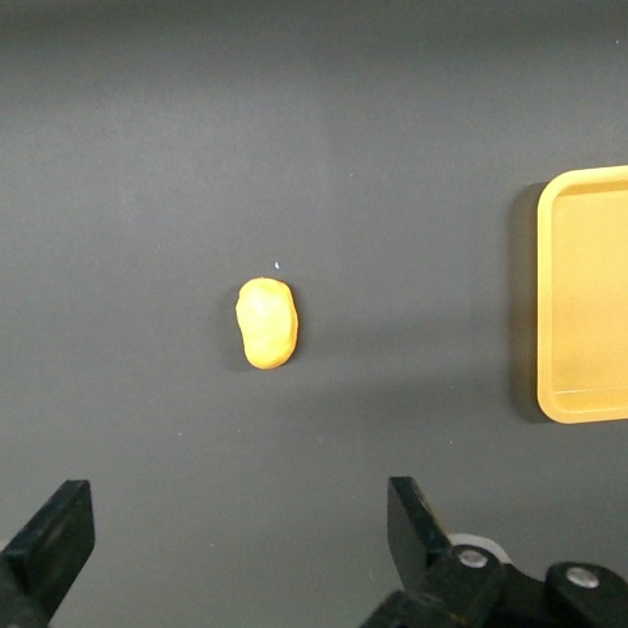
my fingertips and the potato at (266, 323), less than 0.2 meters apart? no
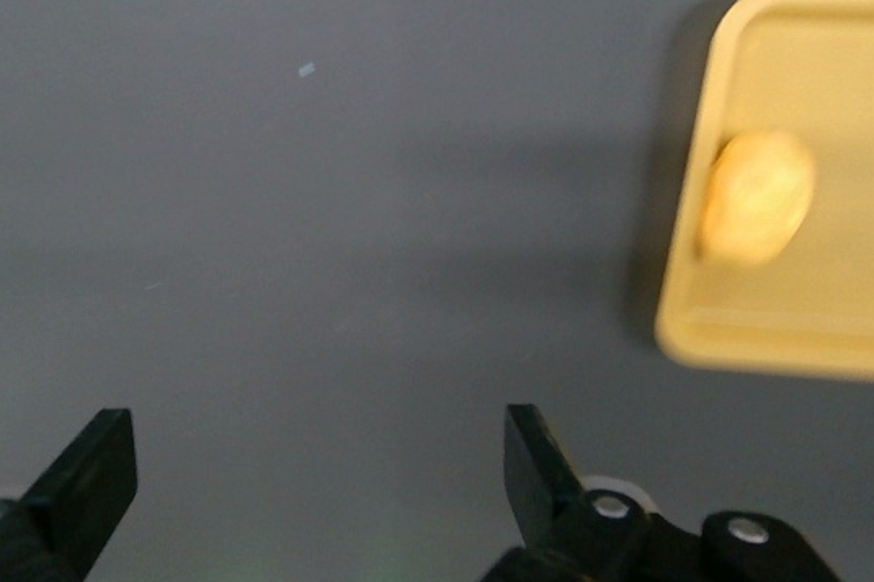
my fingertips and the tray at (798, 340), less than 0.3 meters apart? no
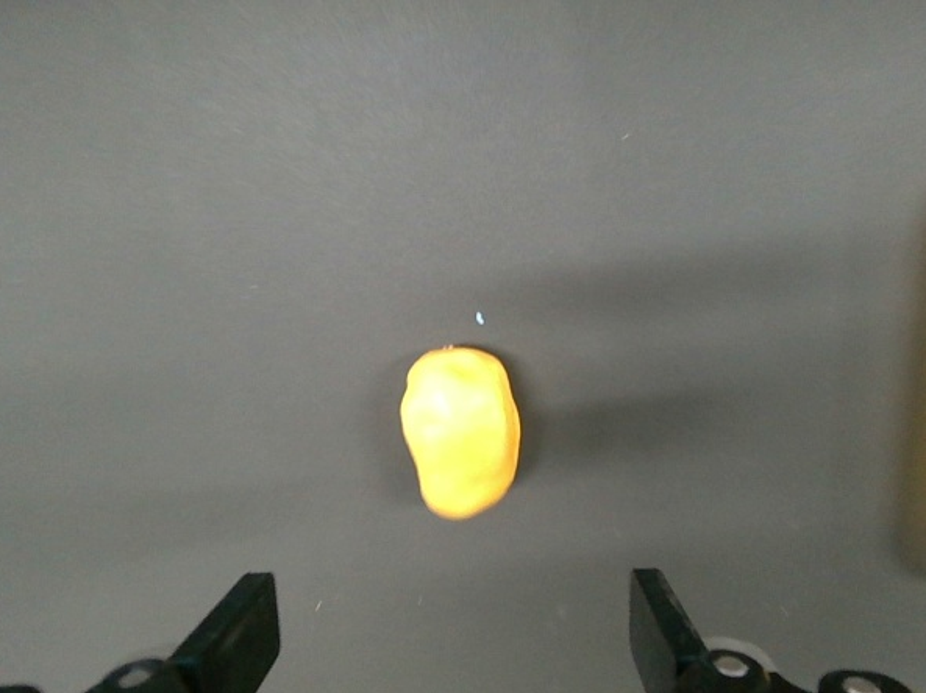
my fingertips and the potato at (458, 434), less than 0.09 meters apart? no
